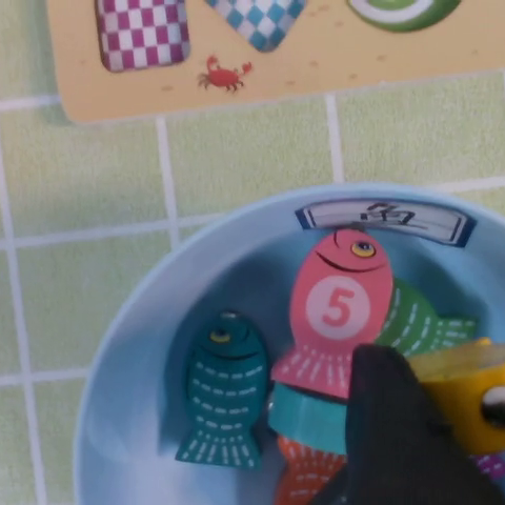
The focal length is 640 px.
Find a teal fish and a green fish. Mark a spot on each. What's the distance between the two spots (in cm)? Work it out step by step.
Teal fish: pixel (224, 389), depth ~ 16.5 cm
Green fish: pixel (421, 320), depth ~ 16.2 cm
Difference across the image ~ 5.3 cm
Depth difference = 16.5 - 16.2 = 0.3 cm
Distance = sqrt(difference across the image**2 + depth difference**2) = sqrt(5.3**2 + 0.3**2) = 5.3 cm
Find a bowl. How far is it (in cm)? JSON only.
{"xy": [143, 348], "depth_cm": 15.5}
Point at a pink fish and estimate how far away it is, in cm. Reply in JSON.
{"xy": [337, 311], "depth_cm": 15.2}
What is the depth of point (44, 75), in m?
0.18
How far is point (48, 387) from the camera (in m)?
0.19
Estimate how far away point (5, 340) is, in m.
0.19
